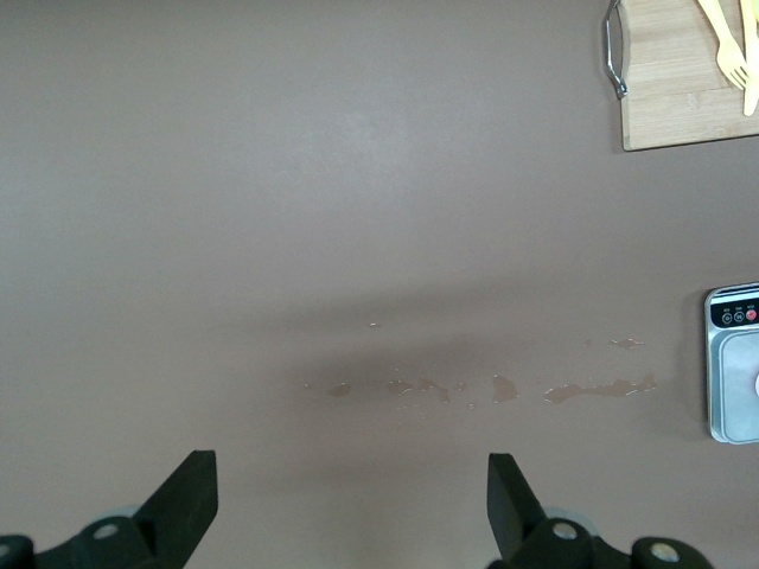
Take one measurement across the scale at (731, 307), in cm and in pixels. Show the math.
Real size ≈ 19.3 cm
Edges: (731, 287), (731, 442)
Apparent size = 442 − 287 = 155 px
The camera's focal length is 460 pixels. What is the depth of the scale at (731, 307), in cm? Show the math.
Depth = focal length × real size ÷ apparent size = 460 × 19.3 ÷ 155 = 57.3 cm
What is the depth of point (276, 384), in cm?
58.2
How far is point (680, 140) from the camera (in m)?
0.53
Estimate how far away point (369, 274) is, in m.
0.56
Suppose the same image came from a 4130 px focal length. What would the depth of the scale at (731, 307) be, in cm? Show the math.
Depth = focal length × real size ÷ apparent size = 4130 × 19.3 ÷ 155 = 514.3 cm
